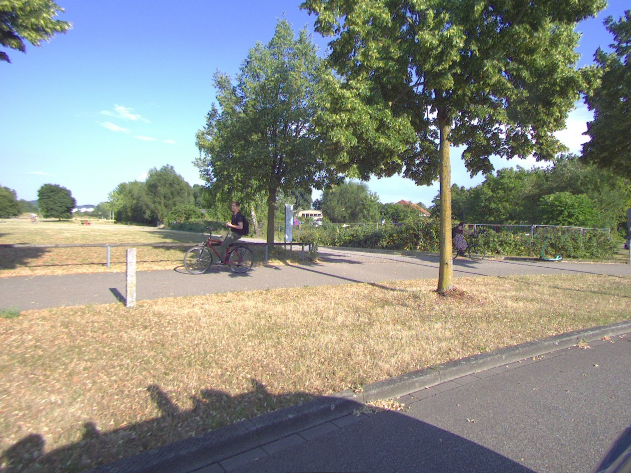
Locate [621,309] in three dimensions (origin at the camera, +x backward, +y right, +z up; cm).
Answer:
(-710, 565, -130)

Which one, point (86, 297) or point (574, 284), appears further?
point (574, 284)

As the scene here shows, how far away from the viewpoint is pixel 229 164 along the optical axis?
46.6ft

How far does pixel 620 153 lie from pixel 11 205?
93.8 metres

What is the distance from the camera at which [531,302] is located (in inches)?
294

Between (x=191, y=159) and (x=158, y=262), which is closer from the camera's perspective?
(x=158, y=262)

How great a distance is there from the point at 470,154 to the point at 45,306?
884cm

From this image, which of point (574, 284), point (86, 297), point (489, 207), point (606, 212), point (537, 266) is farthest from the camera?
point (489, 207)

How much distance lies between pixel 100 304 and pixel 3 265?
5871 millimetres

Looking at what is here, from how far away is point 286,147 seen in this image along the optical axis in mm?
12715

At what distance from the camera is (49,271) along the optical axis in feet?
30.8

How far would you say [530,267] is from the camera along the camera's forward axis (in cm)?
1410

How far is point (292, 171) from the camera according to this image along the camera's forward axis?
43.2ft

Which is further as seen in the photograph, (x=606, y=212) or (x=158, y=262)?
(x=606, y=212)

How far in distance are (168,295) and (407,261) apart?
9451 millimetres

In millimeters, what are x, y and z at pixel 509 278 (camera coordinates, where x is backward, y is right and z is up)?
(-11171, 5612, -1172)

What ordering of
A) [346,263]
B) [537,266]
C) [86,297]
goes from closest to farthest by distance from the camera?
[86,297] → [346,263] → [537,266]

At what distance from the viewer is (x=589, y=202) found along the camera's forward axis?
26573 mm

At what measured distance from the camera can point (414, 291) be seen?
7.88m

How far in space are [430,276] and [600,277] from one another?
609 cm

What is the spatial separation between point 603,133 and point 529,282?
7.27 m

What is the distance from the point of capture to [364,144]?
6605 millimetres

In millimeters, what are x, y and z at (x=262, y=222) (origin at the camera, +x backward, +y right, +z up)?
(-44485, -5941, 1557)
